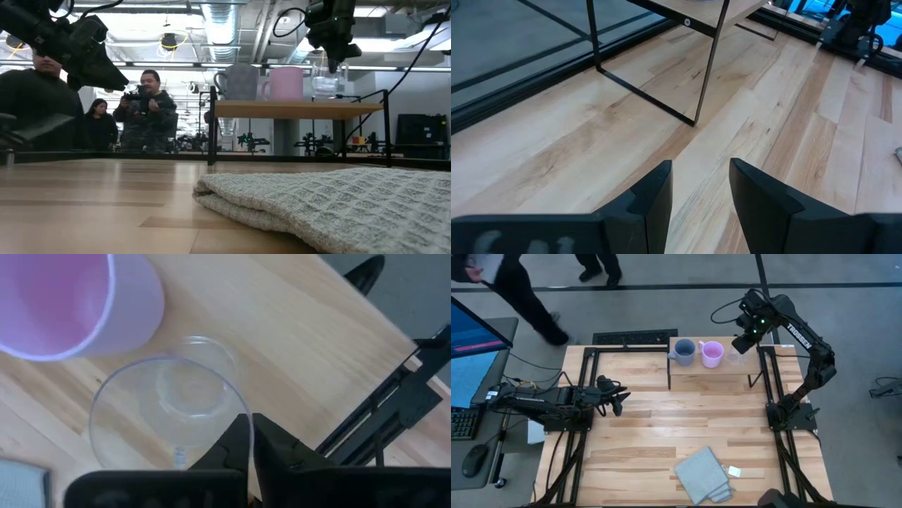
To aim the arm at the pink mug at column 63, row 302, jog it 13.3 cm left and 5.2 cm up.
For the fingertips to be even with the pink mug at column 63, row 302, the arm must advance 8.4 cm.
